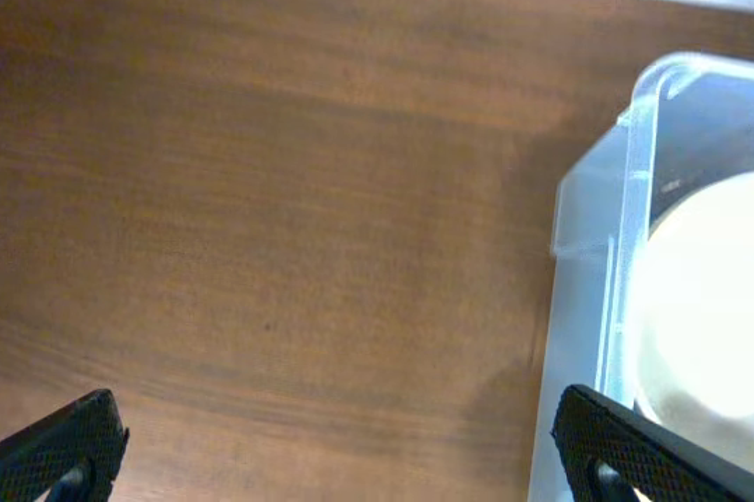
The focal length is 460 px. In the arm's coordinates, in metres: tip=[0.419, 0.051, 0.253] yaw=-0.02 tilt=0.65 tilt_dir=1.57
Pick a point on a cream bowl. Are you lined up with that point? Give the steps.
Cream bowl: pixel (714, 308)
Going straight down, the gripper lands at: (346, 361)
Offset right in the picture ≈ 0.268 m
Offset up in the picture ≈ 0.041 m
Picture right, in the arm's axes = (cos(yaw), sin(yaw)) = (cos(-0.02), sin(-0.02)) = (1.000, -0.020)
Picture up, in the arm's axes = (-sin(yaw), cos(yaw)) = (0.020, 1.000)
Move = offset right · picture right + offset up · picture up = 0.268 · (1.000, -0.020) + 0.041 · (0.020, 1.000) = (0.269, 0.036) m
Goal = tip + move = (0.419, 0.051) + (0.269, 0.036) = (0.688, 0.087) m
Length of the move = √(0.269² + 0.036²) = 0.271 m
Lined up (within 0.02 m)? 0.271 ≥ 0.02, so no
